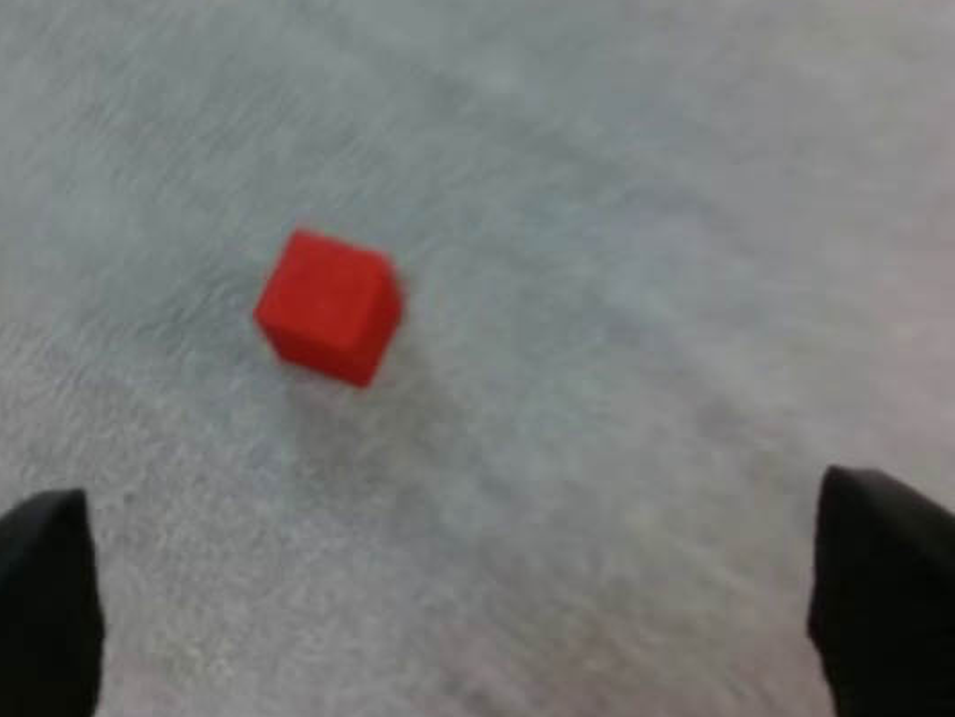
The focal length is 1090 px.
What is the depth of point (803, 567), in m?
0.364
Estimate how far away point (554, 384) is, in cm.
40.2
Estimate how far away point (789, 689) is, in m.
0.349
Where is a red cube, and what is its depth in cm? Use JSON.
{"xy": [330, 307], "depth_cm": 38.4}
